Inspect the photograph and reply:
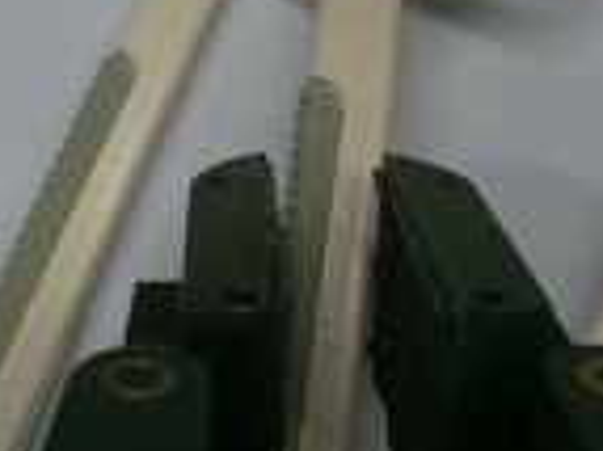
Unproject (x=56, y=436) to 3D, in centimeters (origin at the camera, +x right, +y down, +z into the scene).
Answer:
(-1.7, 1.4, 6.2)

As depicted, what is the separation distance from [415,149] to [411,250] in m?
0.033

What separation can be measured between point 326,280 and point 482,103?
0.045 m

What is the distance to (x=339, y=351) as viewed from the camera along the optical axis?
90 millimetres

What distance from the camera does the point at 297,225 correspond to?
9.4cm

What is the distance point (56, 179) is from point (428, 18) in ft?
0.174

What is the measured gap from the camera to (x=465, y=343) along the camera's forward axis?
2.84 inches

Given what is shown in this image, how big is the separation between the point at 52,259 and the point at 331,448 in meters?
0.049

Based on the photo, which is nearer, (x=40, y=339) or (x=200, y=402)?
(x=200, y=402)

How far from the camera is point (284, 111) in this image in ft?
0.357

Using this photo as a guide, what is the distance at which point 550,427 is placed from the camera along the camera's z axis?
6.8 cm

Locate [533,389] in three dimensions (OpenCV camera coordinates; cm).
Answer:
(1.7, 1.2, 7.1)

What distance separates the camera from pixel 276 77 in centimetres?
11.6

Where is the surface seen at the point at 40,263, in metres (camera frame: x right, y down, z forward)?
(-0.034, 0.005, 0.118)

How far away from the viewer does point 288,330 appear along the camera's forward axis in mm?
88

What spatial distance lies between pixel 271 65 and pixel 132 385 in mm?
63

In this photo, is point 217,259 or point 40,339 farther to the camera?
point 40,339

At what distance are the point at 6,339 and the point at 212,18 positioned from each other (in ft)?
0.174

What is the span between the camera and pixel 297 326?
91 mm

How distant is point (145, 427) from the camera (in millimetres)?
64
